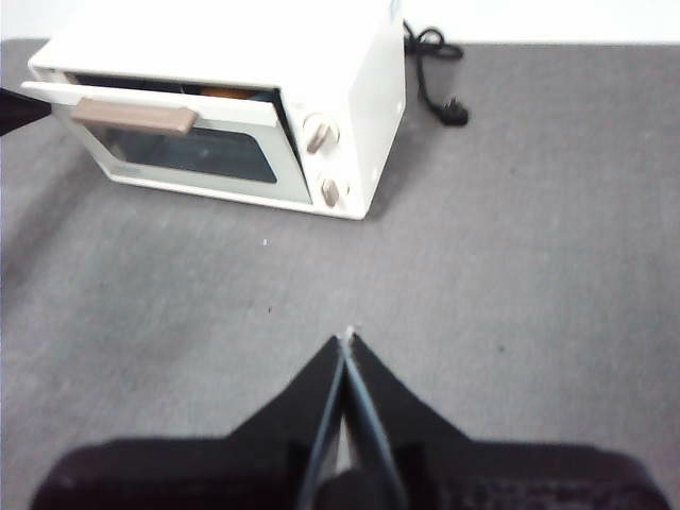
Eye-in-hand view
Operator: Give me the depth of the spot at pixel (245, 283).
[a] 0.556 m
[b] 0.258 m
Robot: [a]
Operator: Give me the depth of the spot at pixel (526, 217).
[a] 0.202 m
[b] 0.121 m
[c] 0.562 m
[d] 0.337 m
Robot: [c]
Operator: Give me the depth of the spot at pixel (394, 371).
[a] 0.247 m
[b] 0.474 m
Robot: [b]
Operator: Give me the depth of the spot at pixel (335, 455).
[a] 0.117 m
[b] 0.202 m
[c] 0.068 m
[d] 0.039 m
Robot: [a]
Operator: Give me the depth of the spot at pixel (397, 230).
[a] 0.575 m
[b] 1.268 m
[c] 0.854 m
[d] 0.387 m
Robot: [a]
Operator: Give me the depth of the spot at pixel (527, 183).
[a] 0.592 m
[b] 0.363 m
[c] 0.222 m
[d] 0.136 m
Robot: [a]
